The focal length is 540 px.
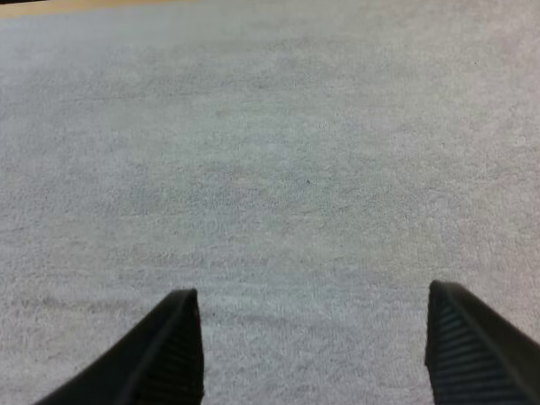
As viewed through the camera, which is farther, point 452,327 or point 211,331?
point 211,331

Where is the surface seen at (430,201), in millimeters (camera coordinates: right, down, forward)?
(123, -1, 415)

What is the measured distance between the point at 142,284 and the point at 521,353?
0.349m

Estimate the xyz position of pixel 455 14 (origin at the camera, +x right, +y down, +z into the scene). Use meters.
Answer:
(0.200, -0.203, 0.588)

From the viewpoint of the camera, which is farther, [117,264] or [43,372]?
[117,264]

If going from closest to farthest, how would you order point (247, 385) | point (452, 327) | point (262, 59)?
point (452, 327), point (247, 385), point (262, 59)

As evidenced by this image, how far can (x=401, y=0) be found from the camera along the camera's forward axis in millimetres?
626

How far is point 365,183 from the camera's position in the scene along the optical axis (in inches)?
17.33

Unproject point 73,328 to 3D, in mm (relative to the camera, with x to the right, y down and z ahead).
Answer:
(-140, 90, 390)

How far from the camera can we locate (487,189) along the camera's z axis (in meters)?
0.414

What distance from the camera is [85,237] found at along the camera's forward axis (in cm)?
45.1

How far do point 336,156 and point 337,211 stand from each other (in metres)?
0.065

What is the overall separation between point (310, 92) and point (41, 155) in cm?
27.1

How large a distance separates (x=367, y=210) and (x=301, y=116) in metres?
0.136

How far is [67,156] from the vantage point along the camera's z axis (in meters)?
0.530

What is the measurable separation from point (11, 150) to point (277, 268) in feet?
1.058

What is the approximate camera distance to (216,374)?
0.346m

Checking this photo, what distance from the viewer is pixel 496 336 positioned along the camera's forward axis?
0.094 m

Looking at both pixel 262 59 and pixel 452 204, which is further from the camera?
pixel 262 59

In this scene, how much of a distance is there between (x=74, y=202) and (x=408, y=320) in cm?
30.4

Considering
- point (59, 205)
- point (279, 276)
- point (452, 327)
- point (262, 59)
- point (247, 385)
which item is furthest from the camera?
point (262, 59)

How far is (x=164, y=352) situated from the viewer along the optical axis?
9.8 centimetres

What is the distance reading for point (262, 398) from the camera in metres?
0.329
